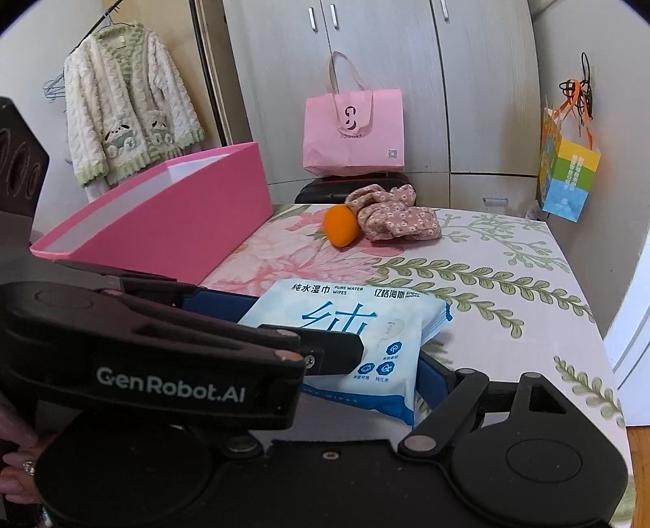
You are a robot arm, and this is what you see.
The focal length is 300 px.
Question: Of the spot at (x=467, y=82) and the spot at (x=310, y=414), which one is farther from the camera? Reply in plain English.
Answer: As for the spot at (x=310, y=414) and the spot at (x=467, y=82), the farther away is the spot at (x=467, y=82).

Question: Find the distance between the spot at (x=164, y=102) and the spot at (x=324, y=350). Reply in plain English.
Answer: In the real scene, the spot at (x=164, y=102) and the spot at (x=324, y=350) are separated by 1280 millimeters, point to point.

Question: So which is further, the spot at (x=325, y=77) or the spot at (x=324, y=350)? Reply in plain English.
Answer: For the spot at (x=325, y=77) versus the spot at (x=324, y=350), the deeper object is the spot at (x=325, y=77).

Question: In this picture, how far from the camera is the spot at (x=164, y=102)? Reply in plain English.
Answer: The distance between the lens and the spot at (x=164, y=102) is 905 millimeters.

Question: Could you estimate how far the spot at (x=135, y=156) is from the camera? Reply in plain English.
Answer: From the lens, the spot at (x=135, y=156) is about 841 millimeters away.

